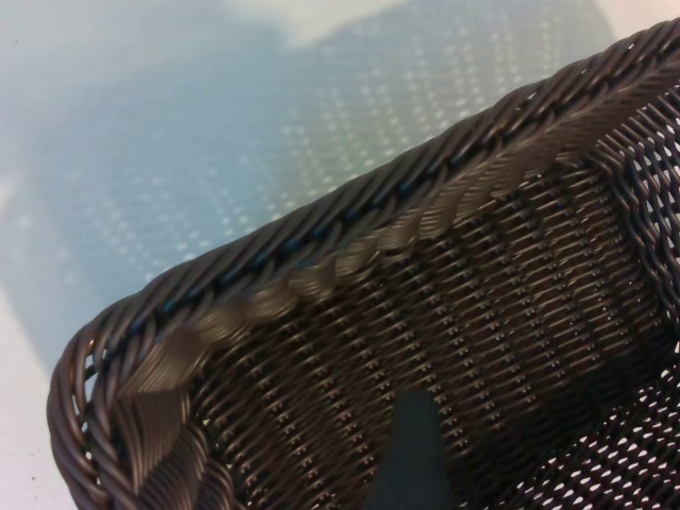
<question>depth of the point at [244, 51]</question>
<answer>14.7 cm.</answer>
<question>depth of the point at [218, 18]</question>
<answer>14.5 cm.</answer>
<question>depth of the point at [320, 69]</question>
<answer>15.3 cm.</answer>
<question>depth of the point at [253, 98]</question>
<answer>15.0 cm.</answer>
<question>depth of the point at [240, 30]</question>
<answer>14.6 cm.</answer>
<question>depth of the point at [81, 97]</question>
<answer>13.9 cm.</answer>
